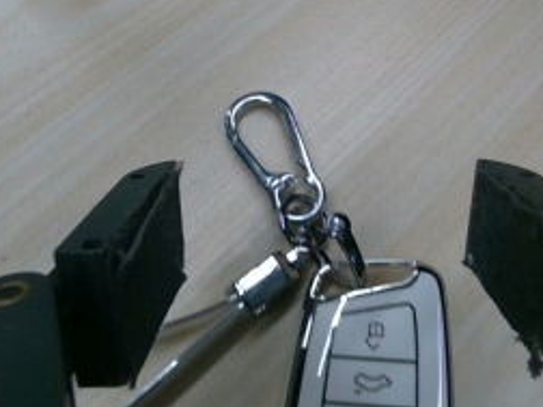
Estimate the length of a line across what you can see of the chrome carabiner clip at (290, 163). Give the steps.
Real size: about 1.6 cm
Opposite edges: (260, 181), (307, 154)
Size in the image = sqrt((307 - 260)^2 + (181 - 154)^2) = 54 px
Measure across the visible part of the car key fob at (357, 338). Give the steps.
Real size: about 3.6 cm
Opposite edges: (300, 338), (447, 338)
Size in the image = 447 - 300 = 147 px
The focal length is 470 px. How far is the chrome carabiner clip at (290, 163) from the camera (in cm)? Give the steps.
Distance from the camera = focal length * real size / size in the image = 470 * 1.6 / 54 = 13.9 cm
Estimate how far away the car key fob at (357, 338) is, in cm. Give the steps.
Distance from the camera = focal length * real size / size in the image = 470 * 3.6 / 147 = 11.5 cm
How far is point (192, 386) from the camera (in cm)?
12.3
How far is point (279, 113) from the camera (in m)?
0.152
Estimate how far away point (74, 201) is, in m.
0.140
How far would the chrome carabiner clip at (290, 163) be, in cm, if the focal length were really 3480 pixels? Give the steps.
Distance from the camera = focal length * real size / size in the image = 3480 * 1.6 / 54 = 103.1 cm
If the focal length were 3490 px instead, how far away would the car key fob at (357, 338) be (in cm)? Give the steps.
Distance from the camera = focal length * real size / size in the image = 3490 * 3.6 / 147 = 85.5 cm
